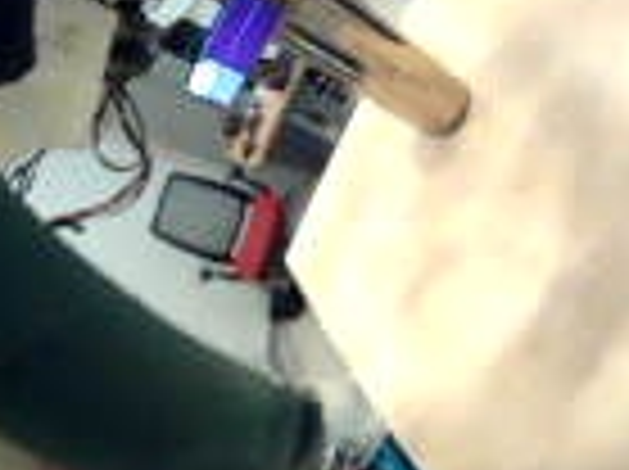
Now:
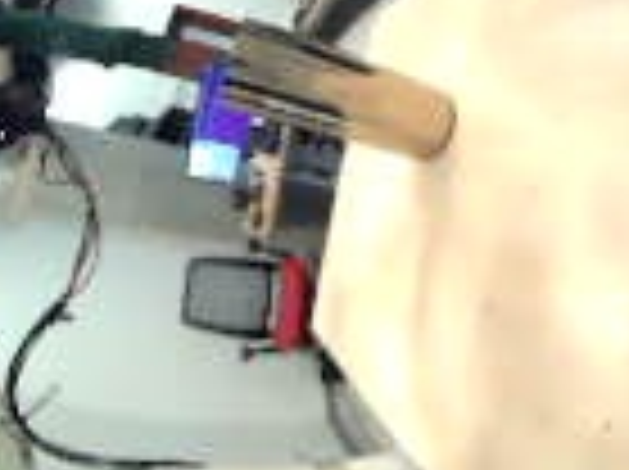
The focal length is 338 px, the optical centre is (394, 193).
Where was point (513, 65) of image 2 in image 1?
[535, 77]
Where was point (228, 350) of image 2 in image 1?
[189, 268]
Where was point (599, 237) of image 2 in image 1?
[567, 238]
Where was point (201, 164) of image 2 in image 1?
[202, 83]
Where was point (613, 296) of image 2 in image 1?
[565, 287]
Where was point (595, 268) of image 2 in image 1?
[556, 262]
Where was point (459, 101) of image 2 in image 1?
[476, 92]
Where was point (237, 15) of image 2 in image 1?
out of view
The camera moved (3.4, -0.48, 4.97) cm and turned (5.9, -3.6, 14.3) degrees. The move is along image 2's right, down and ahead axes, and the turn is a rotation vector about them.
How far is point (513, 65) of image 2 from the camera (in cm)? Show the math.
Match in image 1: (535, 77)
Lens distortion: too large to triangulate
Estimated depth ~ 36.1 cm
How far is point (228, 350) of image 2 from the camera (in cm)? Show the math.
Match in image 1: (189, 268)
Lens distortion: too large to triangulate
Estimated depth ~ 186.9 cm
